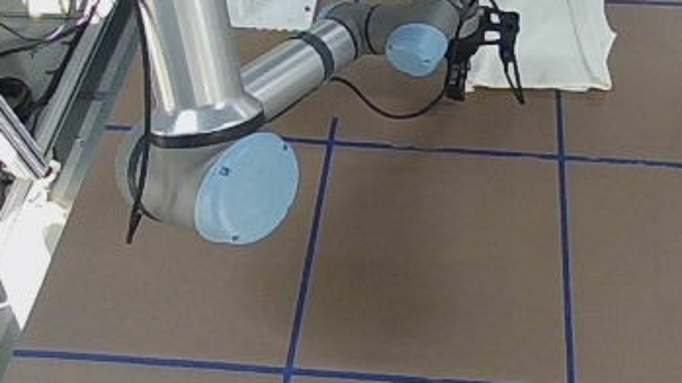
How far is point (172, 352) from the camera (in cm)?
103.2
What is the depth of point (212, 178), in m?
0.683
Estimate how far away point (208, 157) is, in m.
0.689
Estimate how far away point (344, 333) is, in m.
1.054
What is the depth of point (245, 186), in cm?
70.0
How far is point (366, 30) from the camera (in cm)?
103.0
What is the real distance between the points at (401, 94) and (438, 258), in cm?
34.0
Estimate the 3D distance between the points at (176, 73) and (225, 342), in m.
0.502
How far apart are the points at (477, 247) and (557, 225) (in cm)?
13.6
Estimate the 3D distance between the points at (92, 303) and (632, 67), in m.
1.007
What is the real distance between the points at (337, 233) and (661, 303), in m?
0.509
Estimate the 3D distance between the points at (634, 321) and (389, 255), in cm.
37.9
